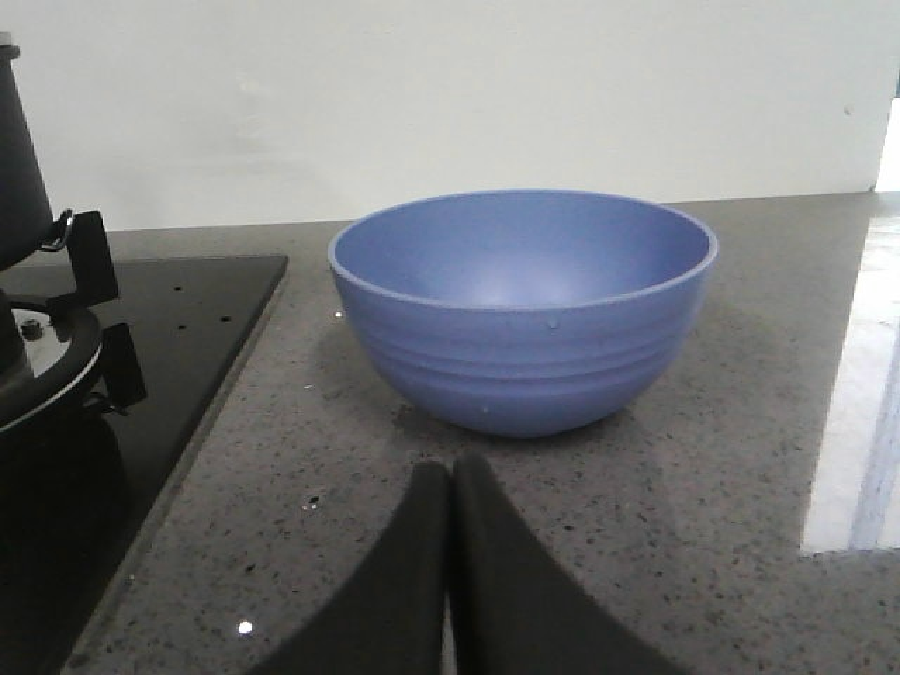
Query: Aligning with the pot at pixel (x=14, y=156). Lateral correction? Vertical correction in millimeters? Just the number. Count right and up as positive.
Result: [-183, +34]
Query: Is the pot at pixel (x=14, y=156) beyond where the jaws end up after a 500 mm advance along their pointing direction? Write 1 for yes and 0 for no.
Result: 0
